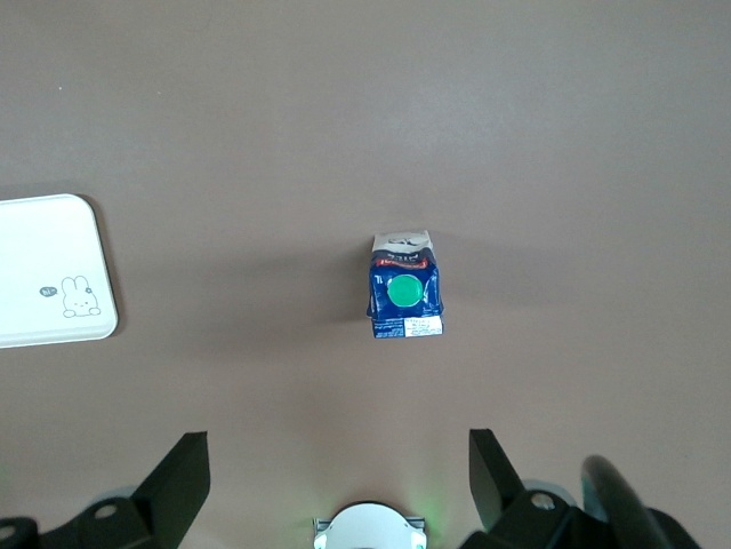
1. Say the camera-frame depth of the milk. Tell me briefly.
Close to 444 mm.
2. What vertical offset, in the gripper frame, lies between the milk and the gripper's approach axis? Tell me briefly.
Approximately 15 mm up.
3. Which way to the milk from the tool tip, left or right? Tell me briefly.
Pretty sure it's right.
